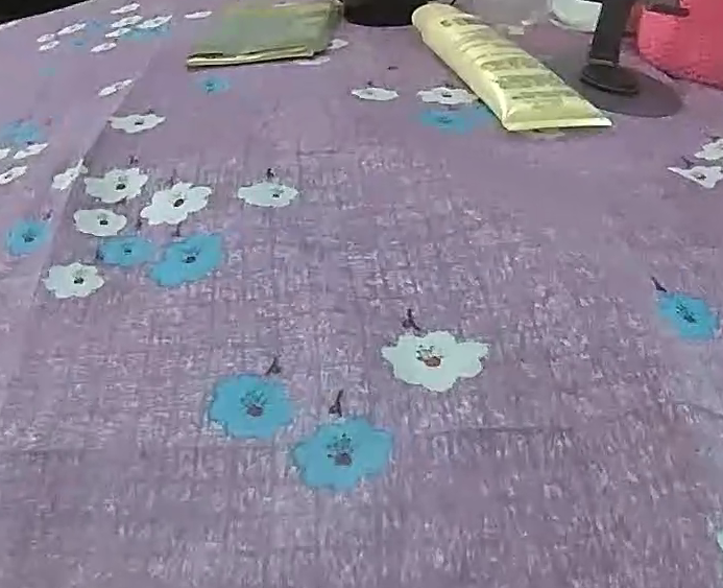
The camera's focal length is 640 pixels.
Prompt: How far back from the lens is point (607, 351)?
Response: around 6.6 in

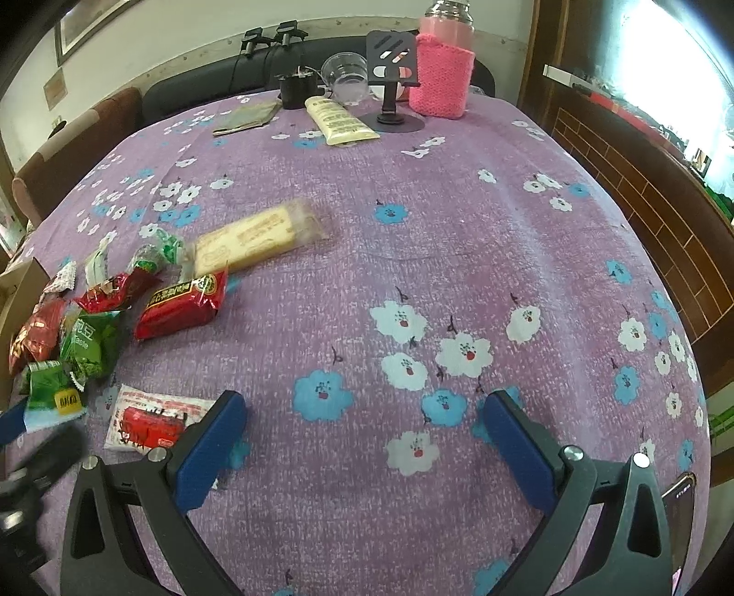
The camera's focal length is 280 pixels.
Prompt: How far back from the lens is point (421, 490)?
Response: around 3.6 in

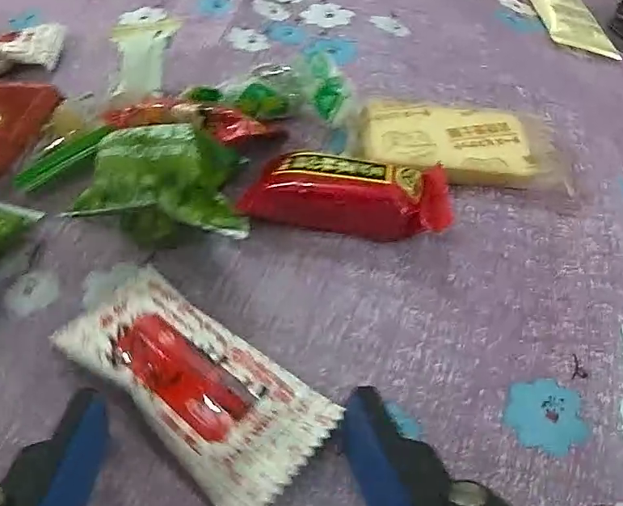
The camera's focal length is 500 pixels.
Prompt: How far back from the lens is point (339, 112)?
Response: around 7.1 in

